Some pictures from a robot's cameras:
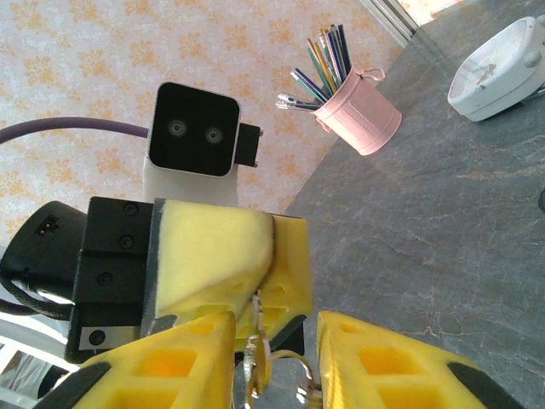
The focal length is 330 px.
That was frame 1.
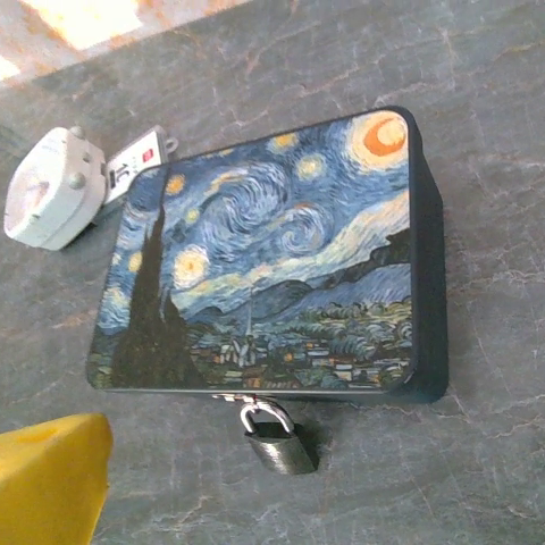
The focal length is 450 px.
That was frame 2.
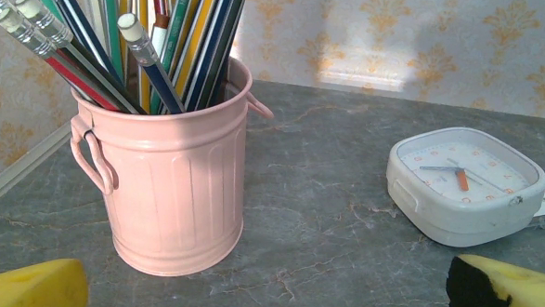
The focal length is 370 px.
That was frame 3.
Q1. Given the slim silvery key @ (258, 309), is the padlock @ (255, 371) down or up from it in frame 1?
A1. down

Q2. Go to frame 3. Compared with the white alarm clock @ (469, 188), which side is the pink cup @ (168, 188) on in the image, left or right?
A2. left

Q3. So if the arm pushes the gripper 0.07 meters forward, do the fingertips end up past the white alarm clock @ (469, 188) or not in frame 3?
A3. no

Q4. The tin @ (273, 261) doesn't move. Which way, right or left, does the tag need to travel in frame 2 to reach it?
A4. right

